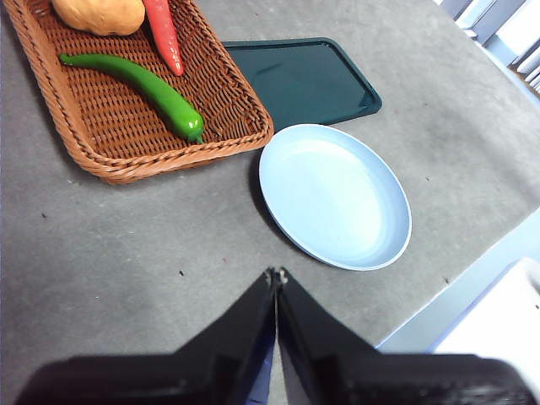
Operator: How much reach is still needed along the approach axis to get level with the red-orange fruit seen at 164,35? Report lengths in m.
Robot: 0.363
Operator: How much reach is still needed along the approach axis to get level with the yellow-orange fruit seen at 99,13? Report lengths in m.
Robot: 0.330
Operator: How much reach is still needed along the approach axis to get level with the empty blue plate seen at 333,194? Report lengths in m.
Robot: 0.329
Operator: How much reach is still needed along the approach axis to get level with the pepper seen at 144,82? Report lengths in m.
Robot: 0.295
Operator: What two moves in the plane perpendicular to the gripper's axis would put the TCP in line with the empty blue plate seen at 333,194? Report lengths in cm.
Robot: right 7.0 / down 8.3
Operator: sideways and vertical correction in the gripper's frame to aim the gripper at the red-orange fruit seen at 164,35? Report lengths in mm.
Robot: left 127 / up 98
